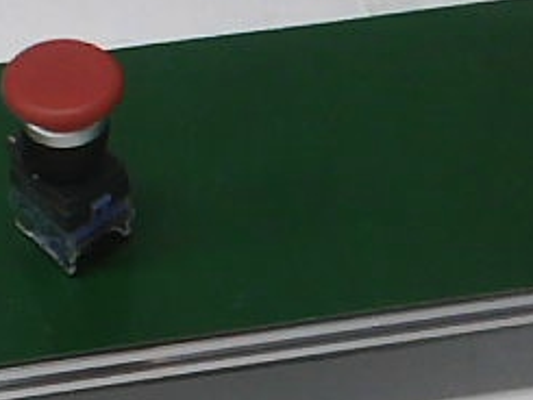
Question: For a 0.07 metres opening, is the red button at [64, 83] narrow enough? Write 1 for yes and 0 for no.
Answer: 1

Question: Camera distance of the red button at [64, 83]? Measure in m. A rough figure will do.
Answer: ~0.34 metres

